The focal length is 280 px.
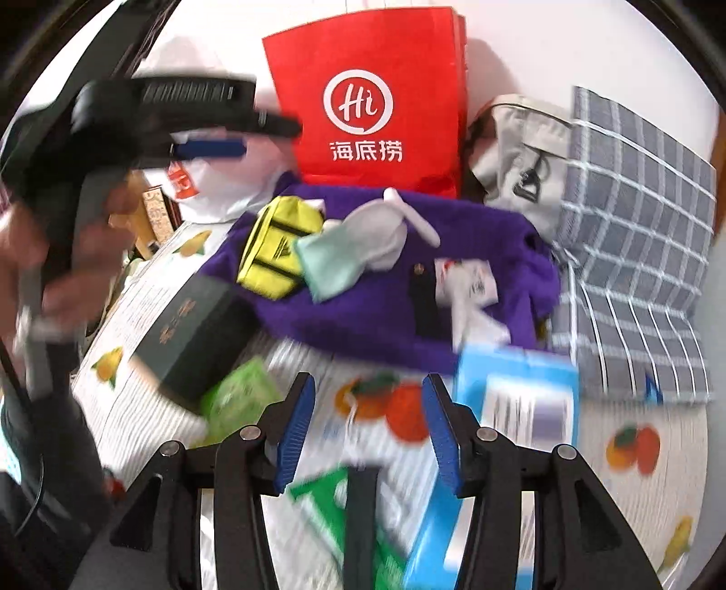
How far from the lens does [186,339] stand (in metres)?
0.201

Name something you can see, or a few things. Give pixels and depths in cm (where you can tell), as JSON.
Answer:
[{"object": "green packet", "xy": [240, 400], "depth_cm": 20.2}, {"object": "plaid pillow", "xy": [635, 226]}, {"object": "green cuff", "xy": [358, 245], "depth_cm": 27.3}, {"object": "dark green box", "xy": [190, 331], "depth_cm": 20.5}, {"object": "small sachet", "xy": [472, 277], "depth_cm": 26.4}, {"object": "blue tissue pack", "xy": [517, 400], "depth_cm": 14.6}]

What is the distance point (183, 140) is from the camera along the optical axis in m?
0.141

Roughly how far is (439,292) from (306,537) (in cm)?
24.4

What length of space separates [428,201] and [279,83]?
25.0 cm

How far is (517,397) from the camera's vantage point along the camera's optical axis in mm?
146

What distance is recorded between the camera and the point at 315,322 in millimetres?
228

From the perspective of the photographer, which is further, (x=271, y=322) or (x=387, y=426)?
(x=271, y=322)

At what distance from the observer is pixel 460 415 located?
0.272 feet

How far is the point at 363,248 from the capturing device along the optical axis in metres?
0.275

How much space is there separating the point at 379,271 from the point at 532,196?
7.97 inches

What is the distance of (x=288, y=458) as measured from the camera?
72 millimetres

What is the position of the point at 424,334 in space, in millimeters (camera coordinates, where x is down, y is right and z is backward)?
(22, 50, -245)

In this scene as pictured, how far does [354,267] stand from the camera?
0.279 m

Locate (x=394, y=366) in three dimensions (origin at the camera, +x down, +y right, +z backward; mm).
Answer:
(47, 21, -228)

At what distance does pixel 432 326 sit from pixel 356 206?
7.88 inches

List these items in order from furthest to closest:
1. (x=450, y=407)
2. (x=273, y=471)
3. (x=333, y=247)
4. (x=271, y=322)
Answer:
(x=333, y=247) → (x=271, y=322) → (x=450, y=407) → (x=273, y=471)

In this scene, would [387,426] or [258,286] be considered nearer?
[387,426]
